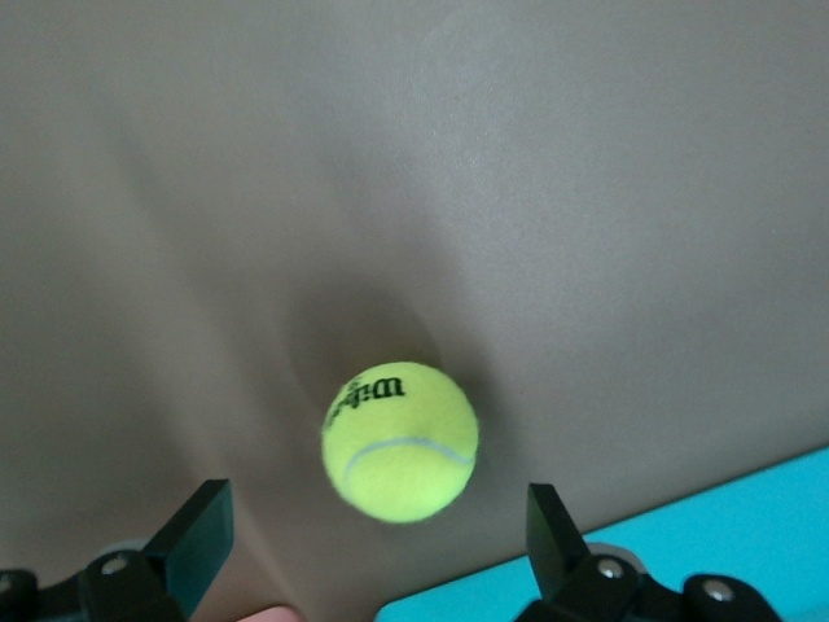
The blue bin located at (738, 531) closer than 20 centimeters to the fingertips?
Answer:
yes
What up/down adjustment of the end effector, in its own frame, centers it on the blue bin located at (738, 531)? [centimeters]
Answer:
4.4 centimeters down
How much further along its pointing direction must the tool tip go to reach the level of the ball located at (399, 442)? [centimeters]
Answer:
2.0 centimeters
